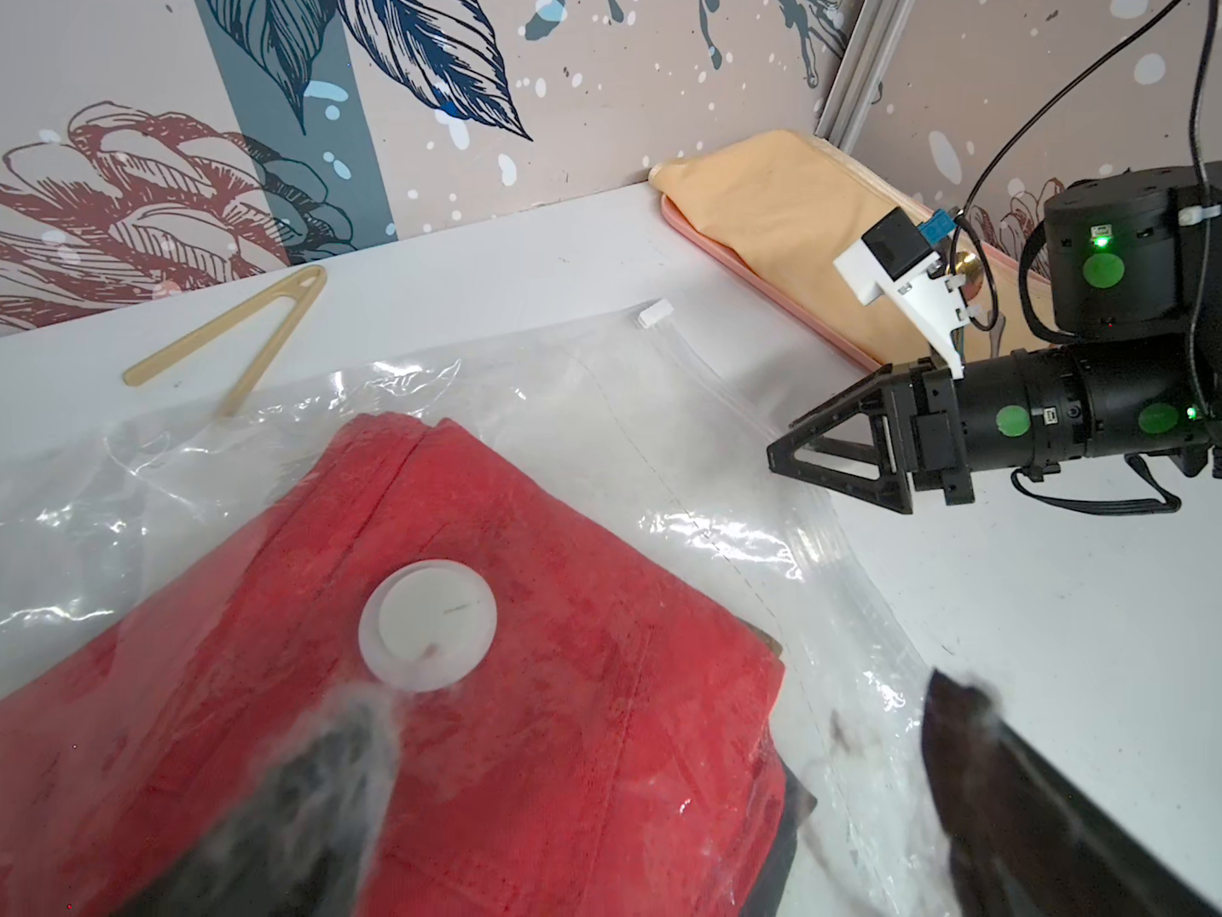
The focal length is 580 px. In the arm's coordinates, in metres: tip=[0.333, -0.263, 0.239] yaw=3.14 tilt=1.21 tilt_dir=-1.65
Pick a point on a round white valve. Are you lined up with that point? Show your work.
Round white valve: at (429, 623)
Spot straight below the gripper: (582, 841)
Error right in the image ≈ -0.068 m
Error up in the image ≈ 0.067 m
Image right, in the arm's axes = (cos(yaw), sin(yaw)) = (cos(3.14), sin(3.14)) = (-1.000, 0.002)
Image up, in the arm's axes = (-sin(yaw), cos(yaw)) = (-0.002, -1.000)
Move = error right * image right + error up * image up = -0.068 * (-1.000, 0.002) + 0.067 * (-0.002, -1.000) = (0.068, -0.067) m
Target = tip + move = (0.333, -0.263) + (0.068, -0.067) = (0.401, -0.330) m
Distance to move = sqrt(0.068^2 + (-0.067)^2) = 0.095 m
Lined up (within 0.02 m)? 0.095 >= 0.02, so no
